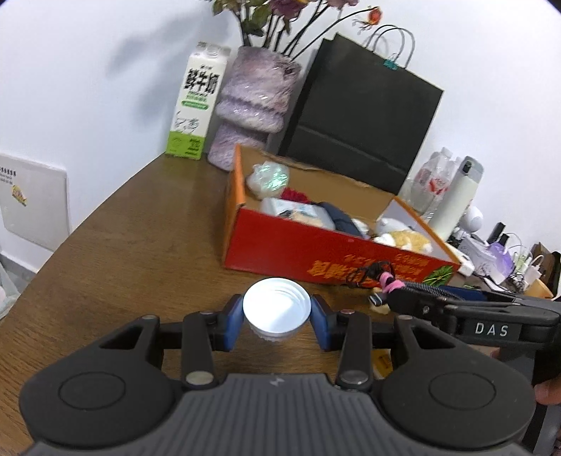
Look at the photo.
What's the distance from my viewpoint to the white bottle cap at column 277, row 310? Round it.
14 centimeters.
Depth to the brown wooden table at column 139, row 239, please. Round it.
25 centimeters.
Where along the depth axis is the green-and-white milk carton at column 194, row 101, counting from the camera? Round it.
43 centimeters.
